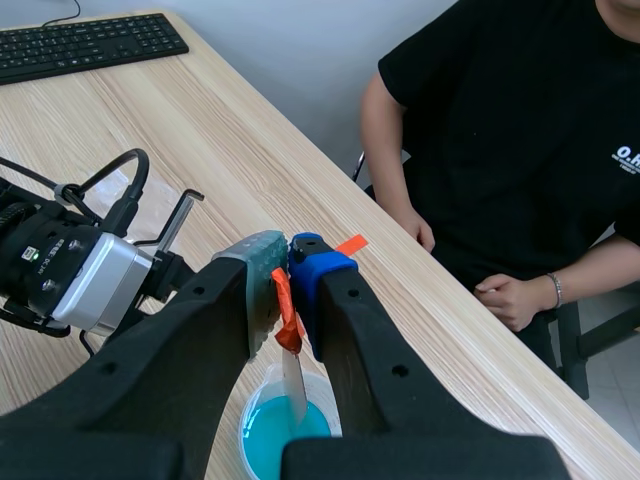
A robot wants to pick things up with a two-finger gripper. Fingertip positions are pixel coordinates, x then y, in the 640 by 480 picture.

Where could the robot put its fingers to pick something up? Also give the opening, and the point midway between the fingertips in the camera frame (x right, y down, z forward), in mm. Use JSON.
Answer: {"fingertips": [[157, 226], [205, 238]], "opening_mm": 38, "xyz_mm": [-111, -4, 301]}

